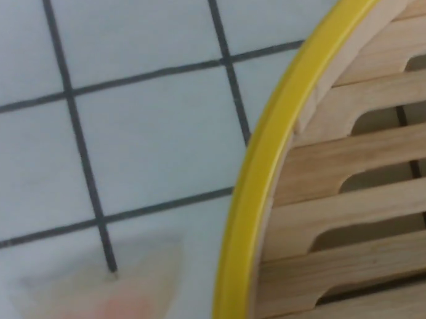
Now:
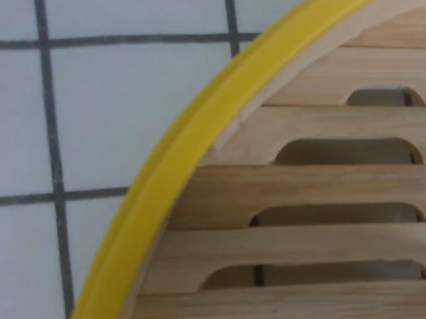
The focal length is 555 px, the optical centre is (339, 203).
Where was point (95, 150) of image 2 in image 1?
hidden
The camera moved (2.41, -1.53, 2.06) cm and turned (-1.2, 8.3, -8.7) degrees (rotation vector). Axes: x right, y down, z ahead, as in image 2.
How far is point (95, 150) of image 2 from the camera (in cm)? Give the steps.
Same point in image 1: hidden, so can't triangulate
Depth ≈ 15.6 cm
